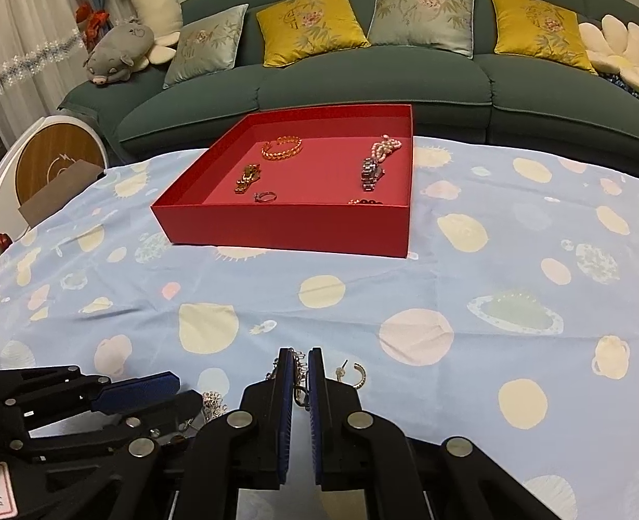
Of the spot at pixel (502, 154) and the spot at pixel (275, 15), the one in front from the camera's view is the spot at pixel (502, 154).
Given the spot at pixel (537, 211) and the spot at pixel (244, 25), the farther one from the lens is the spot at pixel (244, 25).
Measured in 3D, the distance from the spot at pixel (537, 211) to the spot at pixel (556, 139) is 715 millimetres.
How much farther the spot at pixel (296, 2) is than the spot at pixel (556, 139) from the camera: 331 millimetres.
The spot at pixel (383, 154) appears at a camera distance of 362 millimetres.
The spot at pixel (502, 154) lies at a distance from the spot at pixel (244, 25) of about 1378 millimetres.
